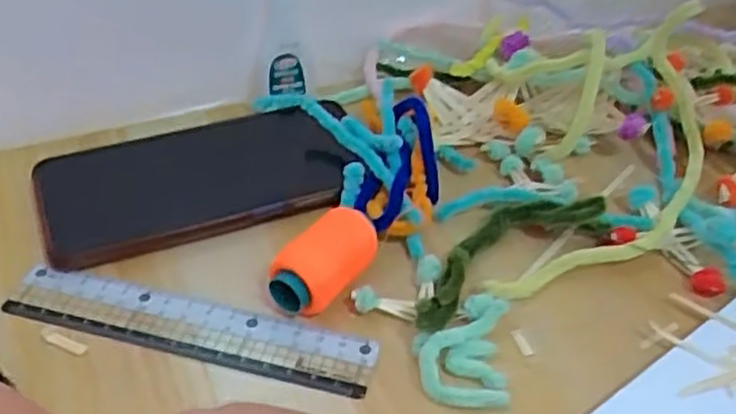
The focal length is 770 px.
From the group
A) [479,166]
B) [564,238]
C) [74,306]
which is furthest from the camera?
[479,166]

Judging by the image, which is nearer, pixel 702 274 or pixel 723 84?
pixel 702 274

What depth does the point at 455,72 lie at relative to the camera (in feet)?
1.470

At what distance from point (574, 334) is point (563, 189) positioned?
8.8 cm

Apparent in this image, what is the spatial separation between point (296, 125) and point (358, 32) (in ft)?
0.301

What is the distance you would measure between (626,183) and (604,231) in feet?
0.176

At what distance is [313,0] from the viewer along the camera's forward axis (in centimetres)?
42.3

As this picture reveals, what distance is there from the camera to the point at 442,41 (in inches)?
19.14

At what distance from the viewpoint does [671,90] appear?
0.421 metres

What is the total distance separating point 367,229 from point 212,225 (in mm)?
76

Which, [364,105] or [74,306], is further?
[364,105]

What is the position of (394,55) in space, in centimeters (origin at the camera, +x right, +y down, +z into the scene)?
(1.6, -9.4, 47.8)

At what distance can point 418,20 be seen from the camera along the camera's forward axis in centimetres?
48.6

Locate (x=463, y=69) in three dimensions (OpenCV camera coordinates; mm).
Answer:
(55, -79, 443)

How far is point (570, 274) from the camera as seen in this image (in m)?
0.352

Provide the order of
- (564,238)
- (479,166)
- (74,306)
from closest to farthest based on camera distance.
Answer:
(74,306), (564,238), (479,166)

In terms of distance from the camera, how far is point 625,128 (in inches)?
16.18

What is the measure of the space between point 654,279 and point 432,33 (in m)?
0.213

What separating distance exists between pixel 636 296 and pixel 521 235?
59mm

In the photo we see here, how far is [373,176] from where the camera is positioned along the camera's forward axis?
384 millimetres

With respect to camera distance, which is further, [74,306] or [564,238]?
[564,238]

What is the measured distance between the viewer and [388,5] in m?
0.453

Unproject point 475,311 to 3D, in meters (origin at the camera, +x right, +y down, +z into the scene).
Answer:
(0.046, 0.044, 0.328)
